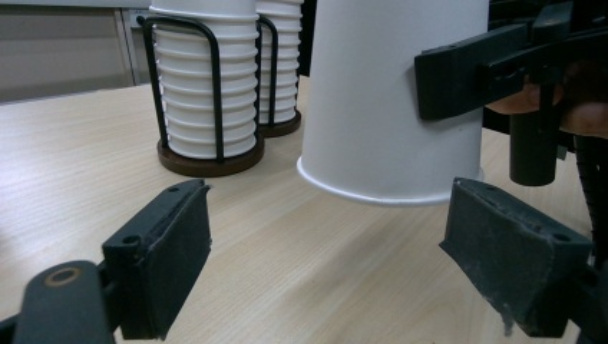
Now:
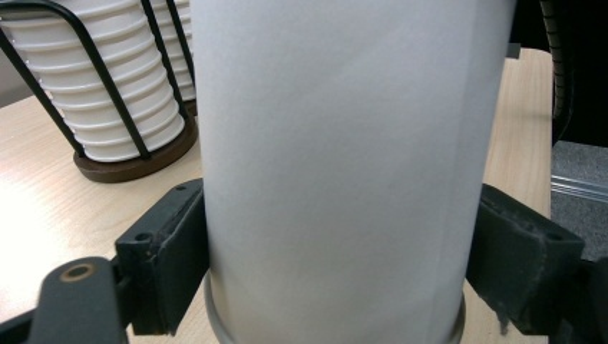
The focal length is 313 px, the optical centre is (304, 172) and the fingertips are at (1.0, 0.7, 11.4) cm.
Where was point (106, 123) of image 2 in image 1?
[200, 124]
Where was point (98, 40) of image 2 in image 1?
[221, 59]
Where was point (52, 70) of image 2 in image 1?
[174, 72]
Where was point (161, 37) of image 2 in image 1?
[260, 68]
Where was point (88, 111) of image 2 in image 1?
[189, 110]
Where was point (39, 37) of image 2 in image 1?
[178, 47]
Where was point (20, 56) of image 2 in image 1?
[155, 55]
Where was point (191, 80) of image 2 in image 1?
[269, 107]
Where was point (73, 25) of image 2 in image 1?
[211, 43]
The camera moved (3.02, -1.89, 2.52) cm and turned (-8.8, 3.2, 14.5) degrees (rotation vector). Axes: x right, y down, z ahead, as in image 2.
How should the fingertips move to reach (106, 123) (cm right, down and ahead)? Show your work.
Same point in image 1: (200, 124)
Lens distortion: small
Corrected for the turn = (200, 124) rotated by (8.8, -3.2, -14.5) degrees = (161, 104)
Parallax in x = 161 − 106 = 55 px
Pixels from centre = 161 − 304 = -143 px
Depth = (focal length × move right − pixels from centre × move ahead) ÷ parallax = (313 × 3.02 − (-143) × 2.52) ÷ 55 = (945.26 − (-360.36)) ÷ 55 = 1305.62 ÷ 55 = 23.7 cm
Right of the camera ≈ -15.2 cm
Down from the camera ≈ -3.7 cm
Offset = (right, down, depth) − fingertips = (-15.2, -3.7, 23.7) − (1.0, 0.7, 11.4) = (-16.2, -4.4, 12.3) cm
Would closing now pinch that exact spot? no
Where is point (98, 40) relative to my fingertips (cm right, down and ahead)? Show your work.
Same point in image 1: (221, 59)
Lens distortion: small
Corrected for the turn = (221, 59) rotated by (8.8, -3.2, -14.5) degrees = (161, 28)
Parallax in x = 161 − 98 = 63 px
Pixels from centre = 161 − 304 = -143 px
Depth = (focal length × move right − pixels from centre × move ahead) ÷ parallax = (313 × 3.02 − (-143) × 2.52) ÷ 63 = (945.26 − (-360.36)) ÷ 63 = 1305.62 ÷ 63 = 20.7 cm
Right of the camera ≈ -13.8 cm
Down from the camera ≈ -8.8 cm
Offset = (right, down, depth) − fingertips = (-13.8, -8.8, 20.7) − (1.0, 0.7, 11.4) = (-14.8, -9.5, 9.3) cm
Would closing now pinch that exact spot? no
